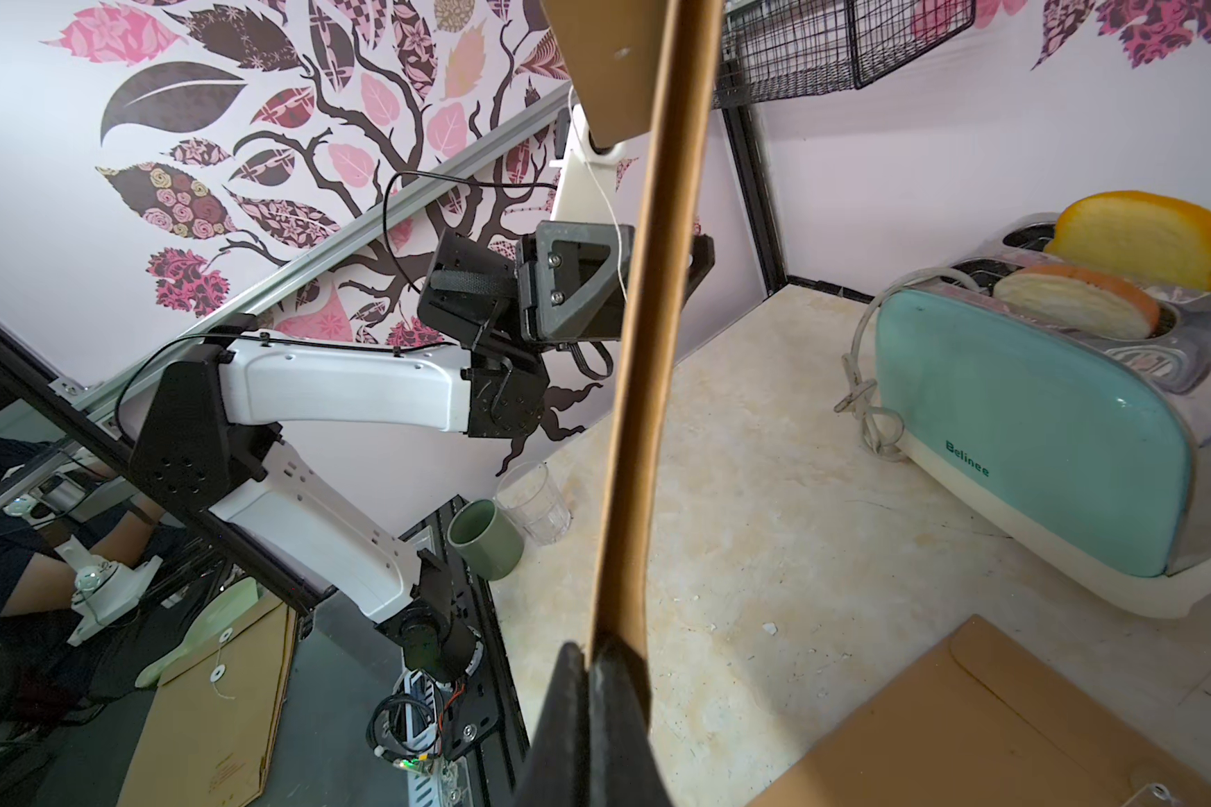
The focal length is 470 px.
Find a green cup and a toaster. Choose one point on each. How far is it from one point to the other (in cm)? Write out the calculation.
Green cup: pixel (485, 540), depth ≈ 62.8 cm
Toaster: pixel (1017, 434), depth ≈ 37.3 cm
Gap across the image ≈ 50.2 cm
Depth gap = 62.8 - 37.3 = 25.5 cm
Distance = √(gap across the image² + depth gap²) = √(50.2² + 25.5²) = 56.3 cm
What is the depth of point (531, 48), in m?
0.661
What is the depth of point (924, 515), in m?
0.470
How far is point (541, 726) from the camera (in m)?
0.071
